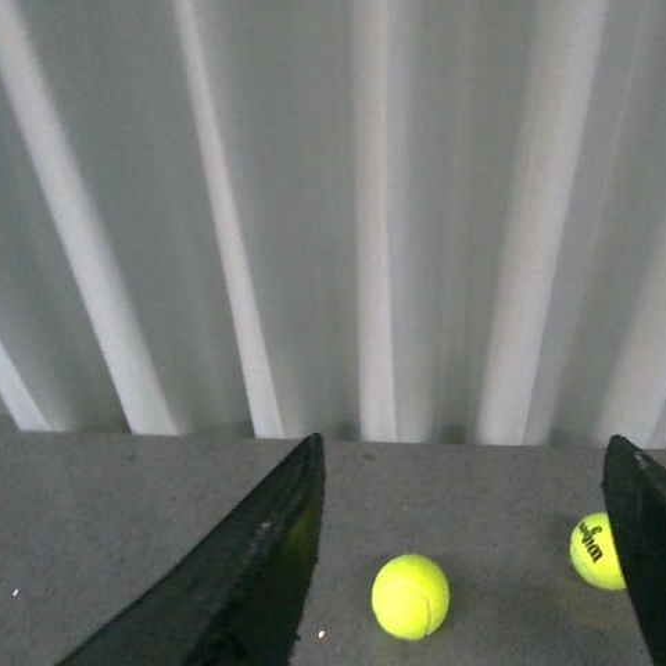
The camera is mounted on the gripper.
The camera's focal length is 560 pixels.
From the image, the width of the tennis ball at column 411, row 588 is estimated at 6.4 cm.
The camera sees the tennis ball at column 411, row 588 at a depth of 45.5 cm.
